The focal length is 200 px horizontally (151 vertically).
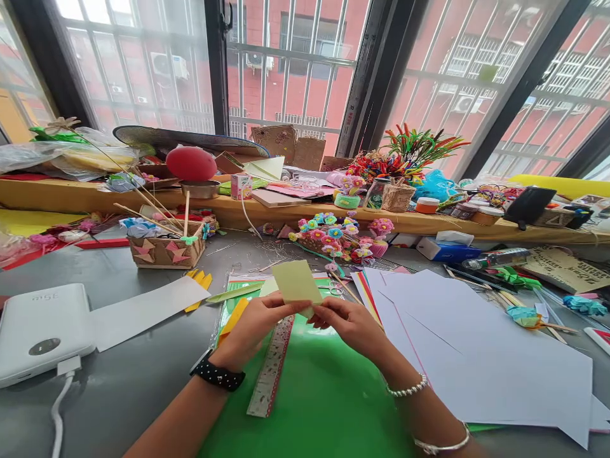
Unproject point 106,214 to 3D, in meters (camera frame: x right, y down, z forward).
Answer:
(-0.585, -0.058, 0.610)

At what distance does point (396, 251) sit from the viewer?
2.134ft

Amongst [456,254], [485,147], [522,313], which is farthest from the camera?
[485,147]

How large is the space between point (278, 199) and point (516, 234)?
0.74 metres

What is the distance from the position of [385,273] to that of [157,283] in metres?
0.47

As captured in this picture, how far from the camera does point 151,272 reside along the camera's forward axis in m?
0.40

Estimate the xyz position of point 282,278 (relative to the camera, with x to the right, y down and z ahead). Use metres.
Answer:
(-0.030, 0.090, 0.275)

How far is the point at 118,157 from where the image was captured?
684 millimetres

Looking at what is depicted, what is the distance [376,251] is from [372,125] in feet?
2.89

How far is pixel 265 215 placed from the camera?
57.9cm

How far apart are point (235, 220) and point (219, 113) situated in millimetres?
767

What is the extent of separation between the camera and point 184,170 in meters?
0.52

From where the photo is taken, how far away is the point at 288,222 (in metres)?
0.61

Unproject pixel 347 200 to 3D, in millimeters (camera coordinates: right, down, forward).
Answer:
(121, -107, 557)

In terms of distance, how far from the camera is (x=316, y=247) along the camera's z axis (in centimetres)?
54.5

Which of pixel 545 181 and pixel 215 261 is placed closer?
pixel 215 261

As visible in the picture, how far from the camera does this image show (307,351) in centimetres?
30.0

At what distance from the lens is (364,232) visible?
64.0cm

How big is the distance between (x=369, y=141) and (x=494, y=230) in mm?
773

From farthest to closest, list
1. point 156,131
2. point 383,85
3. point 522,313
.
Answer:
point 383,85 → point 156,131 → point 522,313

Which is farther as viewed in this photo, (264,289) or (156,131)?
(156,131)

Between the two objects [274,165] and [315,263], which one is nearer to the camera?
[315,263]

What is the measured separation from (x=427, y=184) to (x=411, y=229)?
296mm
